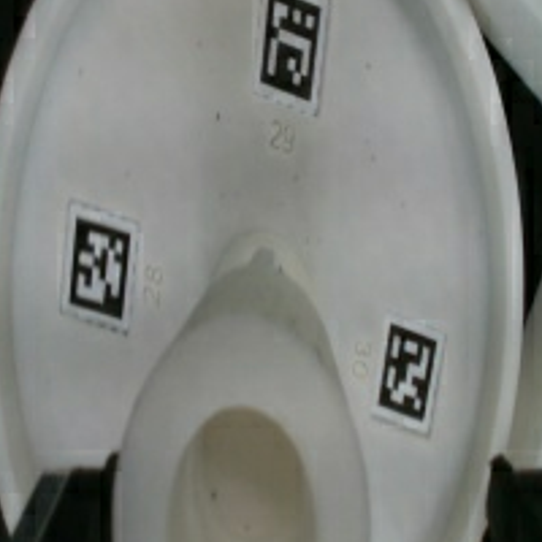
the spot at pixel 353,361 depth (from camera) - 17.1 centimeters
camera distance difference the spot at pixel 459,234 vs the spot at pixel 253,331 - 9.4 centimeters
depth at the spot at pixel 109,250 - 16.1 centimeters
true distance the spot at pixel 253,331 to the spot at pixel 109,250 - 10.7 centimeters
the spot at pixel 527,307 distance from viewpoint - 16.9 centimeters
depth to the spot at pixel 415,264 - 16.8 centimeters
